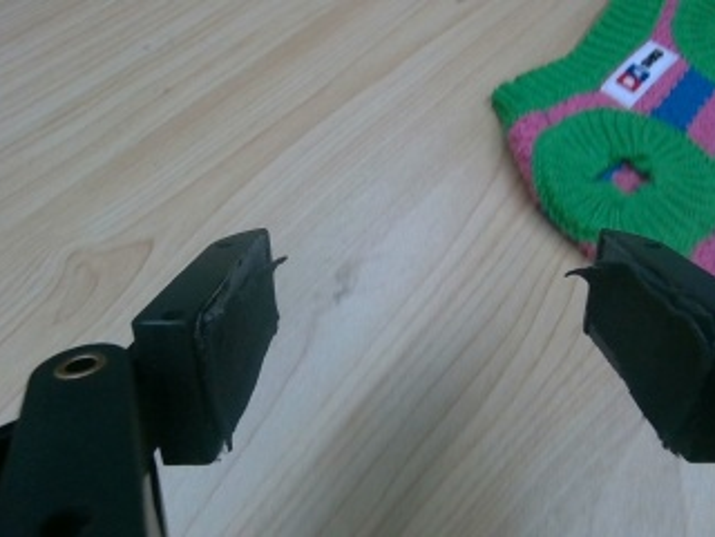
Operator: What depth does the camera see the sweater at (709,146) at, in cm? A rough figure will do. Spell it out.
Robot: Seventeen centimetres
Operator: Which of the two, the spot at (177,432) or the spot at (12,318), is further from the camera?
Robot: The spot at (12,318)
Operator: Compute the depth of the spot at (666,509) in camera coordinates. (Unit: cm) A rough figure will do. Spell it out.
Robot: Twelve centimetres
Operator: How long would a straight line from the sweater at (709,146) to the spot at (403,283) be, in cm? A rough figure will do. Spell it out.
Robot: Twelve centimetres
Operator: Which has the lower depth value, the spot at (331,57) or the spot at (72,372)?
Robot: The spot at (72,372)
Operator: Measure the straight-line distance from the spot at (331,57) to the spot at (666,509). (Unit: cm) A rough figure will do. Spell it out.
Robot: Twenty centimetres
